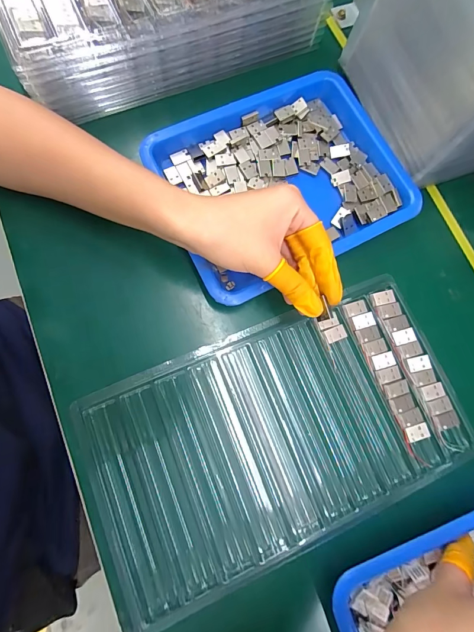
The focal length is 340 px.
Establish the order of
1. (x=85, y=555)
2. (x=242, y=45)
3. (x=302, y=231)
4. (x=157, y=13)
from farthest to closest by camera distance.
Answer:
(x=85, y=555), (x=242, y=45), (x=157, y=13), (x=302, y=231)

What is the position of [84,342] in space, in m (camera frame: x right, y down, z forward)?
(-0.129, 0.020, 0.288)

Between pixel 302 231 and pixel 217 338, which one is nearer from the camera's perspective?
pixel 302 231

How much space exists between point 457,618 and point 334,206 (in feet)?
0.95

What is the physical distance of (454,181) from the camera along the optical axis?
32.3cm

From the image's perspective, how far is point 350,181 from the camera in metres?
0.31

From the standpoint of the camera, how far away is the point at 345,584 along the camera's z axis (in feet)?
0.84

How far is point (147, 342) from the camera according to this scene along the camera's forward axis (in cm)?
29.2

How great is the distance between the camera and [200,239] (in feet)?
0.72

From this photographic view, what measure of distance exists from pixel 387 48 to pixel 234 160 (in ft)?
0.69

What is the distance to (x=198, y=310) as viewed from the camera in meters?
0.30

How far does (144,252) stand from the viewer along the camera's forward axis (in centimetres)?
29.7

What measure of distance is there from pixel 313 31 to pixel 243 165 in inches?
6.60

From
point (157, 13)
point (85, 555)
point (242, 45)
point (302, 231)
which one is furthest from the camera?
point (85, 555)

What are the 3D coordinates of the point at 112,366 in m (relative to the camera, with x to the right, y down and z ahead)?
(-0.103, 0.038, 0.286)

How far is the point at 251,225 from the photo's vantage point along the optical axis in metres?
0.22

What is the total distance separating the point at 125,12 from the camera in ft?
0.84

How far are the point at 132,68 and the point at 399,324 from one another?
328 mm

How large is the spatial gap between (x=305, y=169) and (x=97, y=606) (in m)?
1.16

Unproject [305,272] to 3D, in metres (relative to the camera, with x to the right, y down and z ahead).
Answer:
(0.051, -0.035, 0.252)

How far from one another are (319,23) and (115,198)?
11.22 inches

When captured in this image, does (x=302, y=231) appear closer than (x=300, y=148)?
Yes

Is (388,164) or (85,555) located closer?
(388,164)
